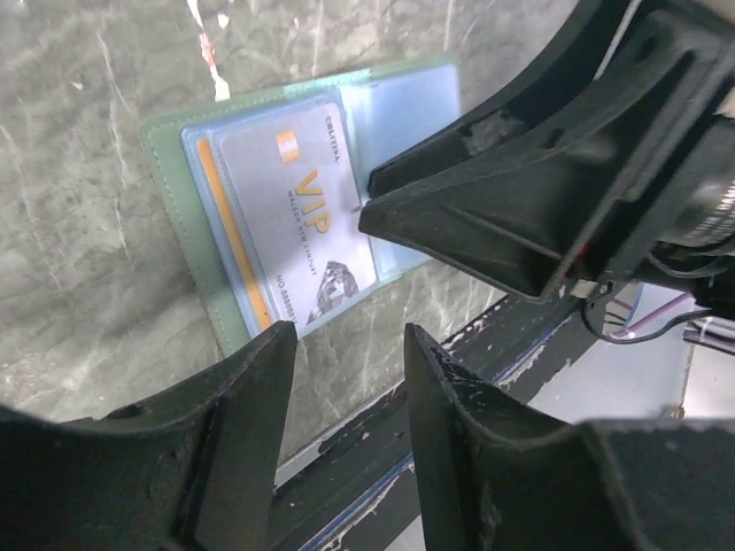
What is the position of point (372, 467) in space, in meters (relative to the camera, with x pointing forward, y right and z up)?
(0.274, 0.004, -0.116)

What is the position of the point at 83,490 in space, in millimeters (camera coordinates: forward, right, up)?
(45, -29, -22)

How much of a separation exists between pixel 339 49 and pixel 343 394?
0.169 metres

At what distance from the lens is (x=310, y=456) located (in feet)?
0.785

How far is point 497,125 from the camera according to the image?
187 millimetres

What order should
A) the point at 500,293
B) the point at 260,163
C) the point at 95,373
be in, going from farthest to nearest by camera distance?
the point at 500,293 → the point at 260,163 → the point at 95,373

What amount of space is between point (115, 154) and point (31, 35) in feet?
0.122

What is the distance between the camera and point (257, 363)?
4.48 inches

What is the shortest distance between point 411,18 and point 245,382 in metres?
0.190

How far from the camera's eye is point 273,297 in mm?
200

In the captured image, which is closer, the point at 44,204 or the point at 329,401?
the point at 44,204

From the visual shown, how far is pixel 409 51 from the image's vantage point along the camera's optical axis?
0.706 ft

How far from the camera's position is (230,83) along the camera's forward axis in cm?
16.6

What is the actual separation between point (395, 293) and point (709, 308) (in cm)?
30.2

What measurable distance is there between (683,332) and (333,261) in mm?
694

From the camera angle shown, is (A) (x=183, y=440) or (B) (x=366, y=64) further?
(B) (x=366, y=64)

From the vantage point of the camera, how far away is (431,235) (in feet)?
0.588

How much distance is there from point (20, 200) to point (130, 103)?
0.148ft

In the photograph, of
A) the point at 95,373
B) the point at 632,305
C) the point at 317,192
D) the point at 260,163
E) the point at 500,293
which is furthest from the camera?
the point at 632,305

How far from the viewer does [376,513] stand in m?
0.280

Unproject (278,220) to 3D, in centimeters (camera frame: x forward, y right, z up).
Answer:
(19.2, -3.8, 2.5)

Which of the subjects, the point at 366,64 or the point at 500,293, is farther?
the point at 500,293

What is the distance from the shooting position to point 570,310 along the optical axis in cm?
39.9
